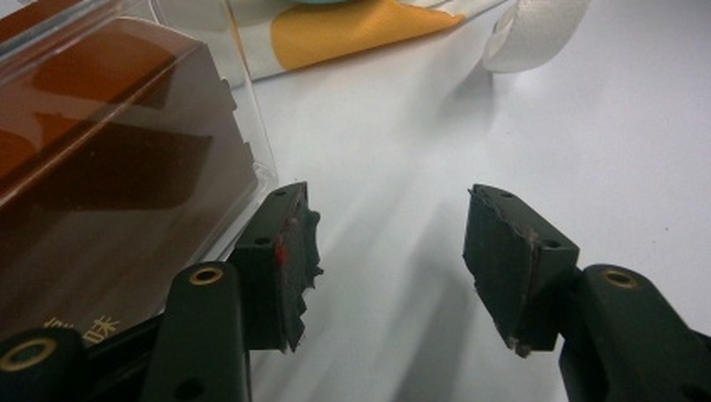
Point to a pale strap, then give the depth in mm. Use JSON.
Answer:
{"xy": [537, 29], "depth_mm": 114}

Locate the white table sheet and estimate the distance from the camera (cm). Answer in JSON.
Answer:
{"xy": [403, 143], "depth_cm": 14.5}

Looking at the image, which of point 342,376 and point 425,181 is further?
point 425,181

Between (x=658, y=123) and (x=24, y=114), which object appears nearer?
(x=24, y=114)

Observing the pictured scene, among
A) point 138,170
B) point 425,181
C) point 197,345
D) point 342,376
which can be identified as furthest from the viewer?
point 425,181

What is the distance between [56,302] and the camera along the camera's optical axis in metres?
0.072

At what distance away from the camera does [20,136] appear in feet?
0.204

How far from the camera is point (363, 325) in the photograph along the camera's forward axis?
0.107 meters

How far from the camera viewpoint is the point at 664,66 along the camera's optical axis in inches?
6.80

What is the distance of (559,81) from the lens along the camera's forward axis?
0.166 meters

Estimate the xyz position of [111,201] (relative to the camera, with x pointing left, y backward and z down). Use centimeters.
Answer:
(5.0, -7.5, 0.0)

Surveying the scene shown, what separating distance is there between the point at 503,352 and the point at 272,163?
0.096m

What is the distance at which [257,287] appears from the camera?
0.063 m

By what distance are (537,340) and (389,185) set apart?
0.073 metres

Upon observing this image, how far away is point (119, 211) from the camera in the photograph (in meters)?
0.077

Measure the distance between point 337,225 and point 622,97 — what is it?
0.462 ft

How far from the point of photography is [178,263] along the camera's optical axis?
10.0 cm

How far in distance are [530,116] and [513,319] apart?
0.108 metres

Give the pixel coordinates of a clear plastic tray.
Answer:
(252, 158)

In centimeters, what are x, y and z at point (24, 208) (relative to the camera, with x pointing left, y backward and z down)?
(5.5, -6.0, 0.1)
